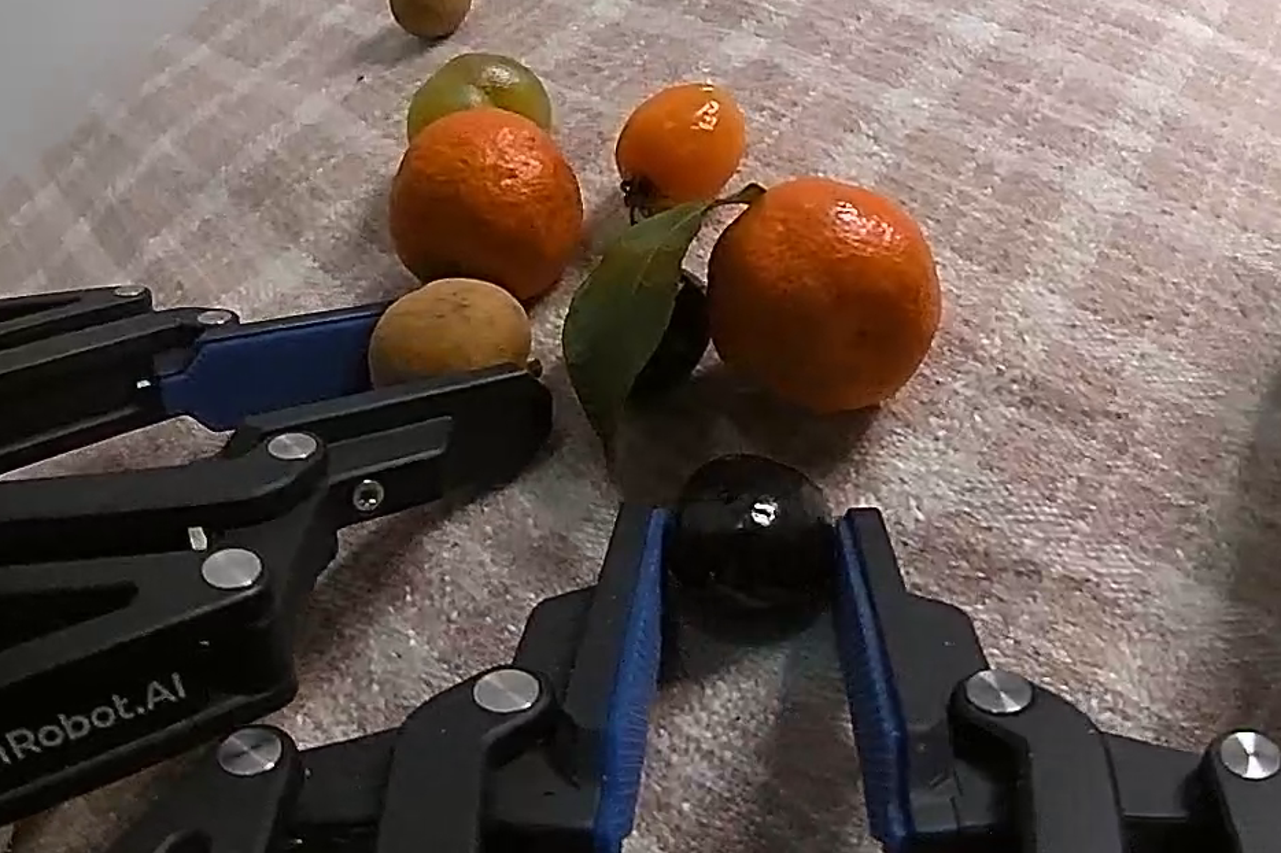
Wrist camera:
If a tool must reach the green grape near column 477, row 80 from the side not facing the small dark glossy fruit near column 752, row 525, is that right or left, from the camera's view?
Left
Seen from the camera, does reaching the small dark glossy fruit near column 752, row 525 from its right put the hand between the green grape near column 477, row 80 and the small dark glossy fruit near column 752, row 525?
No
